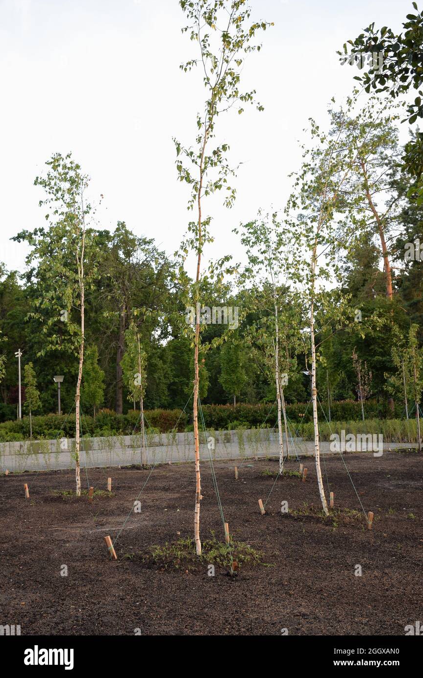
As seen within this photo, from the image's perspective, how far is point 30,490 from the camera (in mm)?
12088

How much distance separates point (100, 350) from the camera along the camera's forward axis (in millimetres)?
34284

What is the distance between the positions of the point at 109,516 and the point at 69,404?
28981 mm

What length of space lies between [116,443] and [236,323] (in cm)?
1575

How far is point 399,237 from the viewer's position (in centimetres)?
3120

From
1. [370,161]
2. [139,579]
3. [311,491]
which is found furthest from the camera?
[370,161]

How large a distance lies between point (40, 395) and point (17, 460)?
20.2m

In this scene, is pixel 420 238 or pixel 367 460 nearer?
pixel 367 460

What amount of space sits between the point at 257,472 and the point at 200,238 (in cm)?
864

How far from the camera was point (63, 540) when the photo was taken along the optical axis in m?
7.77

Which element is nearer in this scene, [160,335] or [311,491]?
[311,491]

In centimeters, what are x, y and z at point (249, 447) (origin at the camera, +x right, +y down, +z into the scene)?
(126, 358, 1916)

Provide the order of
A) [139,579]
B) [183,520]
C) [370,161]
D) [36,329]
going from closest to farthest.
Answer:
[139,579] < [183,520] < [370,161] < [36,329]

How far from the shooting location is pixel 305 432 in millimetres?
21889

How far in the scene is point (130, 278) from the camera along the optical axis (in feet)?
109

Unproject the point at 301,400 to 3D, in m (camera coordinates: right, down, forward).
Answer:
(5.66, 3.88, 36.69)

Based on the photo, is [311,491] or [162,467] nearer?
[311,491]

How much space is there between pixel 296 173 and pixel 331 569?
6.13 metres

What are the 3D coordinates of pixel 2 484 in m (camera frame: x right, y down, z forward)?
(-4.67, 3.26, 12.99)

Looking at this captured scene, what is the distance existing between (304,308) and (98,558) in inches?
213

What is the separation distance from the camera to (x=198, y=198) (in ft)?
23.1

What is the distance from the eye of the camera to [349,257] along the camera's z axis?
31.7ft

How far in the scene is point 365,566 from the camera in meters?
6.47
